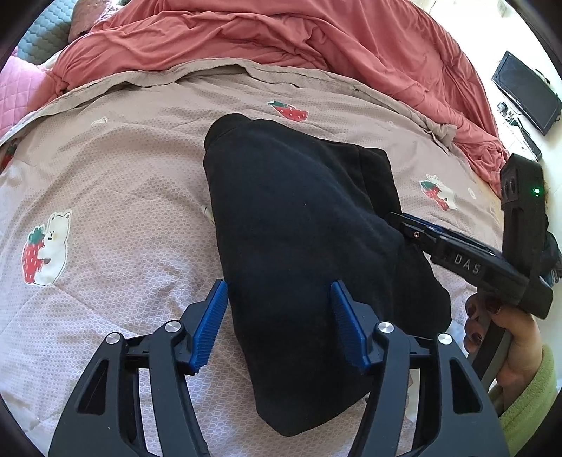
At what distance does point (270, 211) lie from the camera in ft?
0.441

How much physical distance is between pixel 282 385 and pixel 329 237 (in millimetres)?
93

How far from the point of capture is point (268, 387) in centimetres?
9.8

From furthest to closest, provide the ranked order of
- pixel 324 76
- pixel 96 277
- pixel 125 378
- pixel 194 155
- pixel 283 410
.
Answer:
pixel 324 76
pixel 194 155
pixel 96 277
pixel 283 410
pixel 125 378

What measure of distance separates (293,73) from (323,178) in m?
0.360

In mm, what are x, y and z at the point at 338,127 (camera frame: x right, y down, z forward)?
(98, -171, 315)

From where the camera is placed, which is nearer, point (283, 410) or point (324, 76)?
point (283, 410)

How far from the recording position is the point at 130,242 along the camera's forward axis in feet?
0.519

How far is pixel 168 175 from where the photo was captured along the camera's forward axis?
0.200m

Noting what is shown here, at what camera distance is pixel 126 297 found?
13.5cm

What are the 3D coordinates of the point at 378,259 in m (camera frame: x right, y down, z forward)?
(0.067, 0.019, 0.133)

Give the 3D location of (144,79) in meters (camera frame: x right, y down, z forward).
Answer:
(-0.257, -0.290, 0.272)

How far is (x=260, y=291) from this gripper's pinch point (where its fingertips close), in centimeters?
1.8

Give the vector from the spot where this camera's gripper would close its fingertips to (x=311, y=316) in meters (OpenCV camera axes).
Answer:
(0.017, 0.011, -0.022)

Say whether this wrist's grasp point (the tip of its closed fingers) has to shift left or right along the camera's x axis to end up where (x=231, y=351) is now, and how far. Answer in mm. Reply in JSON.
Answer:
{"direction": "left", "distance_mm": 33}

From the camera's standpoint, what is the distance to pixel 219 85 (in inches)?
12.36

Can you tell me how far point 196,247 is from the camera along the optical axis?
17.1cm

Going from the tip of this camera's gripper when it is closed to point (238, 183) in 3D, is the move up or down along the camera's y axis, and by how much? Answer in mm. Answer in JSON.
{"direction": "up", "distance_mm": 68}

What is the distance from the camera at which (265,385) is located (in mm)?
100

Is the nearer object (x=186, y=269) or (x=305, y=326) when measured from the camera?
(x=305, y=326)

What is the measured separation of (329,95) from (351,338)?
0.437 m

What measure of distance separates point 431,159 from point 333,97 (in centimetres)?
25.6

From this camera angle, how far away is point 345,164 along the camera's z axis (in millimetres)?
187

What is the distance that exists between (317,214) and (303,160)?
0.161ft

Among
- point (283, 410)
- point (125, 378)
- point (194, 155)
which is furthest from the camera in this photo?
point (194, 155)

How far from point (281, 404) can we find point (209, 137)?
8.81 inches

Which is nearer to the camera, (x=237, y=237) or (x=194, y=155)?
(x=237, y=237)
